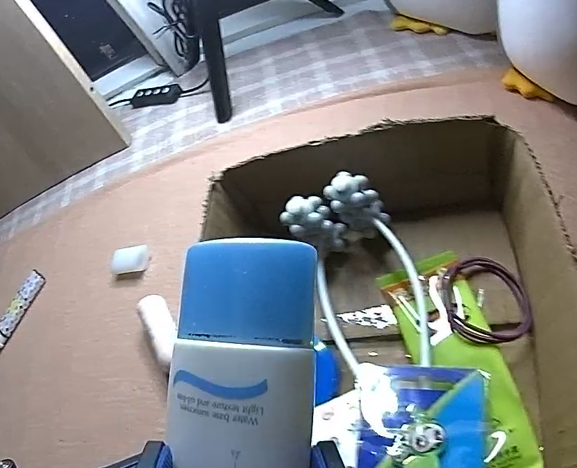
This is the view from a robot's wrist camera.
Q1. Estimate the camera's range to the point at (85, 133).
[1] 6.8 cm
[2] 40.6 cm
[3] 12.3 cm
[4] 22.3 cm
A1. [2] 40.6 cm

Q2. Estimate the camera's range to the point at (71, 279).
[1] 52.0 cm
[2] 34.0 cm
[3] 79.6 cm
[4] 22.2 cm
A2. [2] 34.0 cm

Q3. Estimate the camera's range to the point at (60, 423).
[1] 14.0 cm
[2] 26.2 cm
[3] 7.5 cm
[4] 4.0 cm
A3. [2] 26.2 cm

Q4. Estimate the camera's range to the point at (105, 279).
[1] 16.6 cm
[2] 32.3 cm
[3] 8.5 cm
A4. [2] 32.3 cm

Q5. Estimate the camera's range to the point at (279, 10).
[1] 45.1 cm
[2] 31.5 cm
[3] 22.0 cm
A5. [1] 45.1 cm

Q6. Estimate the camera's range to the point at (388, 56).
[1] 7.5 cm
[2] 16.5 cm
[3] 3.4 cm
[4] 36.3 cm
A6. [4] 36.3 cm

